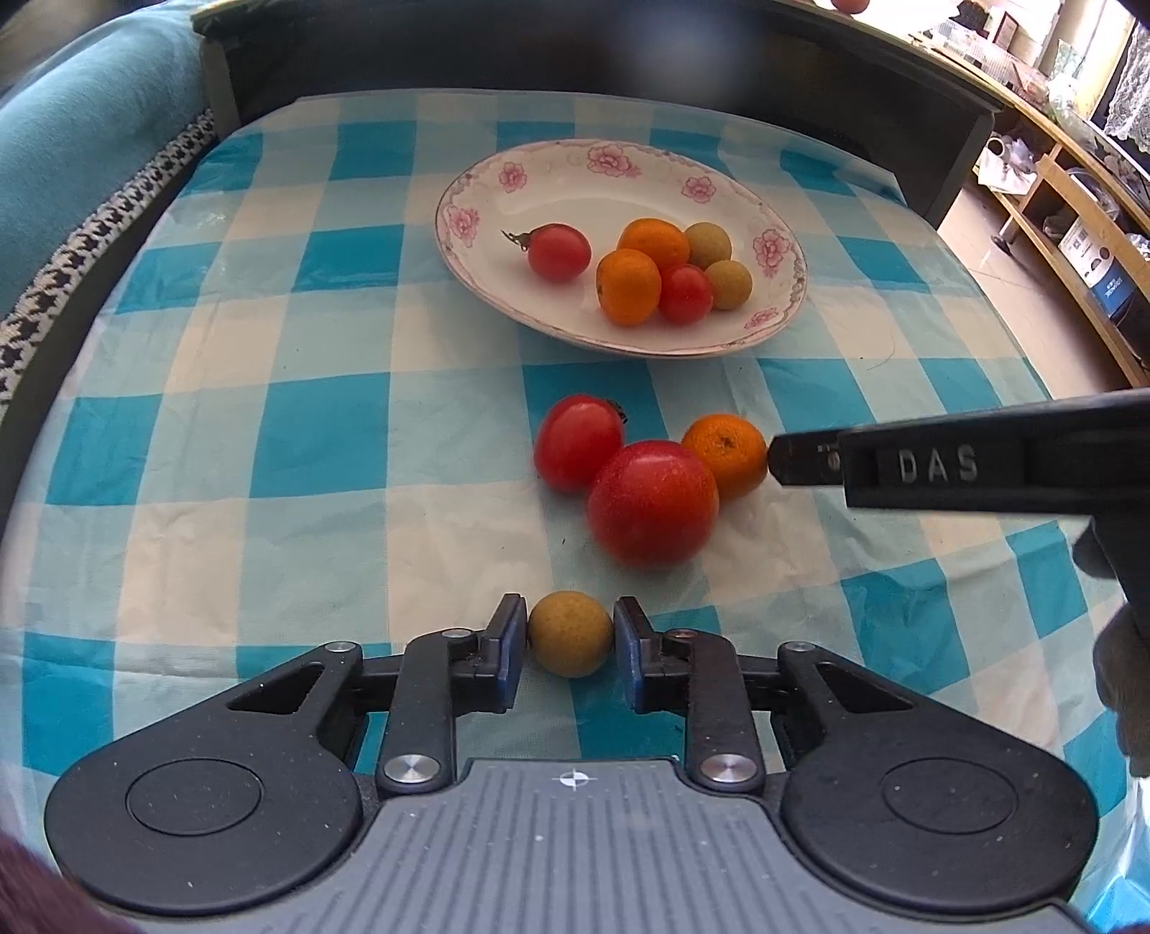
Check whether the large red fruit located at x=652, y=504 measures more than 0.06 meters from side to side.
No
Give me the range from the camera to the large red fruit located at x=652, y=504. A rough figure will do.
16 centimeters
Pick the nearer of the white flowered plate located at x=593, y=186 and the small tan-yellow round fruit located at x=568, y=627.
The small tan-yellow round fruit
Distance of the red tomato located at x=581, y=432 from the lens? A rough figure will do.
18 centimeters
